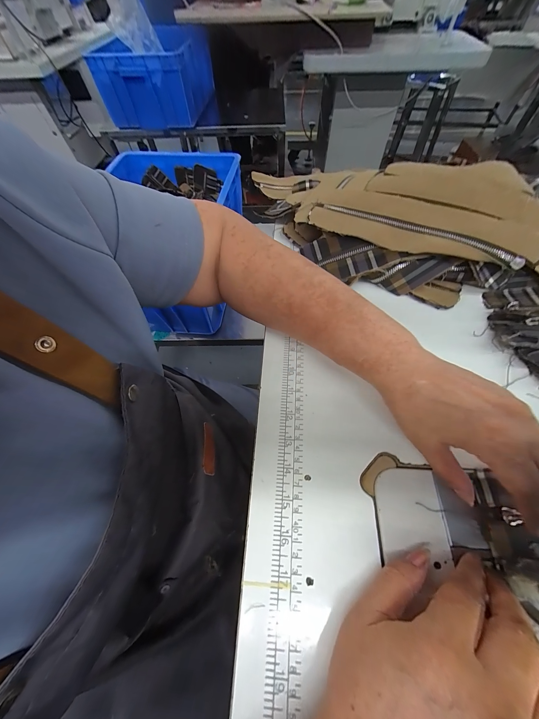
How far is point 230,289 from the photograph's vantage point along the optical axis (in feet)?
0.81

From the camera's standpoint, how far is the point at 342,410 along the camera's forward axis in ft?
0.80

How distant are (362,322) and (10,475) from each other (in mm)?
258

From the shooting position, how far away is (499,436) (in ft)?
0.50

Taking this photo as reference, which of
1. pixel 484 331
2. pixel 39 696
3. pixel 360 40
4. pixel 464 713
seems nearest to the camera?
pixel 464 713

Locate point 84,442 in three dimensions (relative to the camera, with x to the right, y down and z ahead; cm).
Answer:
(-13.0, 5.8, 16.8)

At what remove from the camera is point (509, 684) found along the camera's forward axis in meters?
0.12

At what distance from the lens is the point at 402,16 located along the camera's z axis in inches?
42.39

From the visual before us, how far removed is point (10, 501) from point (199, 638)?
0.926ft

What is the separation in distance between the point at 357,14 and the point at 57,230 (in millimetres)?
1366

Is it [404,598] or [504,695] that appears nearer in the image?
[504,695]

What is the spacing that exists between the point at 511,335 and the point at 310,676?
0.34 metres

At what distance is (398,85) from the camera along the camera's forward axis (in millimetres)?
1063

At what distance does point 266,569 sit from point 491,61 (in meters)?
2.88

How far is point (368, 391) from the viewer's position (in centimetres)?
25.0

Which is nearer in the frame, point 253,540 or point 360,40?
point 253,540

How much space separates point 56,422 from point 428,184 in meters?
0.44

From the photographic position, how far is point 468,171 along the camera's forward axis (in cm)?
28.6

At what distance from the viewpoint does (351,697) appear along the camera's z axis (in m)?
0.13

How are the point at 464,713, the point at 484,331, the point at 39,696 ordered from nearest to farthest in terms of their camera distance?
1. the point at 464,713
2. the point at 39,696
3. the point at 484,331

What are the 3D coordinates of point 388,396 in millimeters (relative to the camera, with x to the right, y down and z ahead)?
(99, 31, 200)

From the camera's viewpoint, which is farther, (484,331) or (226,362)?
(226,362)

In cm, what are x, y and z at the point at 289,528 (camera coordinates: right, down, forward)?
(1.6, 13.9, 19.7)
